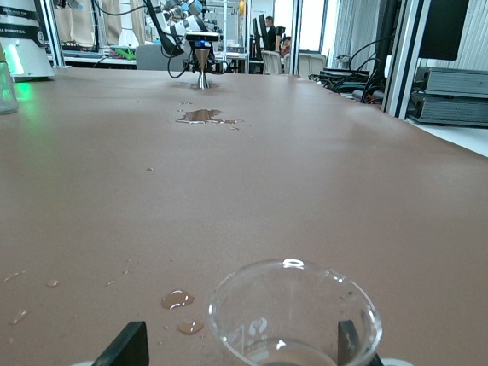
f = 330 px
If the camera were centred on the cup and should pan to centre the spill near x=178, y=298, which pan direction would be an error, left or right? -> right
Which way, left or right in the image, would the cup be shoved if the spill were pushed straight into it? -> right
